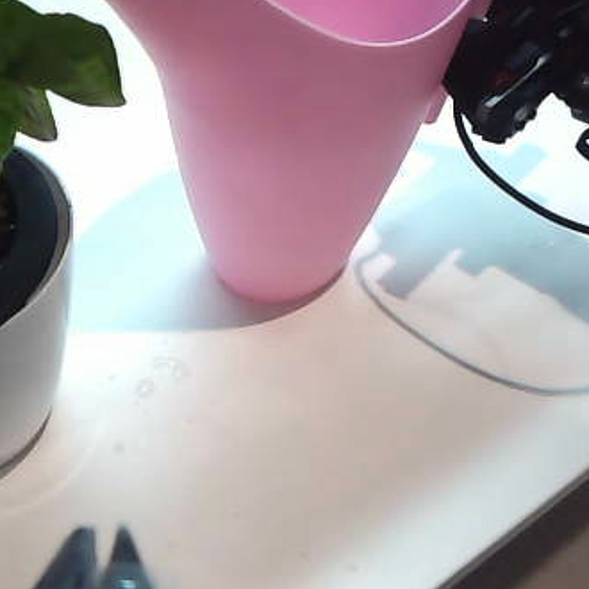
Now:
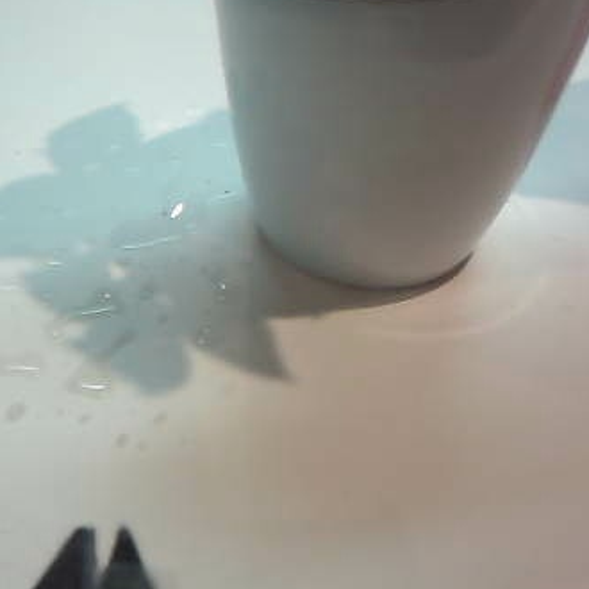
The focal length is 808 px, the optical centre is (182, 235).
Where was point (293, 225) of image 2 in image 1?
out of view
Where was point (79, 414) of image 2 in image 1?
out of view
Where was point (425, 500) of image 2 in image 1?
out of view
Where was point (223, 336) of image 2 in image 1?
out of view
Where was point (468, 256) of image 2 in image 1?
[46, 419]
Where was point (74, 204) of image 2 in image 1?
out of view
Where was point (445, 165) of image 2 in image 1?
out of view
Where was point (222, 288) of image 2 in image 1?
out of view
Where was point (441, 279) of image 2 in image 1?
[28, 447]
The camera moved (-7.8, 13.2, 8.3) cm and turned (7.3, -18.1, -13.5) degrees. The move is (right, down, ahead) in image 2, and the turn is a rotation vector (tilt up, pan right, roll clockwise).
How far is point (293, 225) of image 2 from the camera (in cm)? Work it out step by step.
Same point in image 1: out of view, so can't triangulate
Depth by eye: about 29.5 cm
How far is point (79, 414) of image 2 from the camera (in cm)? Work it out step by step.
Same point in image 1: out of view, so can't triangulate
Depth by eye: about 26.1 cm
